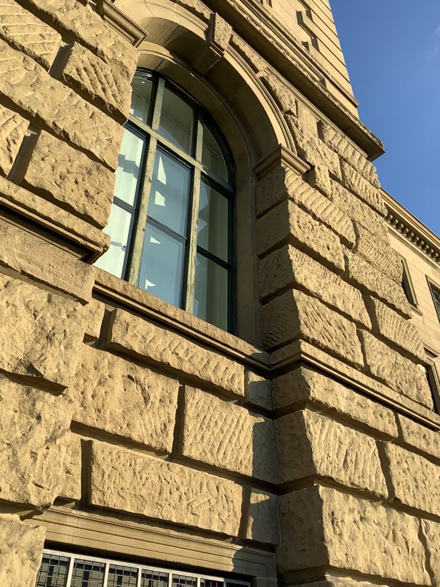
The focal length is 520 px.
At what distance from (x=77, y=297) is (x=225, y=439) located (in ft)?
4.46

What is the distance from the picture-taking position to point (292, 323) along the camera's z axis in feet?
12.6

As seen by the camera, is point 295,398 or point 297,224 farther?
point 297,224

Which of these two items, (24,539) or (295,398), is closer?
(24,539)

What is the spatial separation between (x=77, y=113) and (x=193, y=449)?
85.9 inches

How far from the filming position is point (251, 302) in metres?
4.35

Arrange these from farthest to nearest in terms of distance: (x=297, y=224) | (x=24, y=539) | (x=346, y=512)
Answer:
(x=297, y=224)
(x=346, y=512)
(x=24, y=539)

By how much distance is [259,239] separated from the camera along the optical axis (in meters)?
4.66

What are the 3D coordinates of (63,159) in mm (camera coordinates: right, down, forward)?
(-893, -764, 2903)

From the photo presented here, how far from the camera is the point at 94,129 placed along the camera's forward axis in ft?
10.7

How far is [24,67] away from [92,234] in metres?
1.13

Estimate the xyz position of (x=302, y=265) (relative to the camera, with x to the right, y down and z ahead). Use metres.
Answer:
(0.70, -0.24, 4.37)

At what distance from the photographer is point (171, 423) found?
305cm

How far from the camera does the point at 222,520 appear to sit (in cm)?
300

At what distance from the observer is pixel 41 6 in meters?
3.38

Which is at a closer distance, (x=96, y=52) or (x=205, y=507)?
(x=205, y=507)

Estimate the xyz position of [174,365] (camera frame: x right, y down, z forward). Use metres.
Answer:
(-0.29, 0.45, 3.24)

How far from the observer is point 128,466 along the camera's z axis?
2708 mm

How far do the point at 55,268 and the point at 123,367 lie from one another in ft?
2.38

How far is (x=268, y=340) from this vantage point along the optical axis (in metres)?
3.95

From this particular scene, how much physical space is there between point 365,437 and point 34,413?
2568mm

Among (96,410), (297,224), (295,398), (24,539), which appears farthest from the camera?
(297,224)

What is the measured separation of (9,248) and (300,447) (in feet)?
7.10
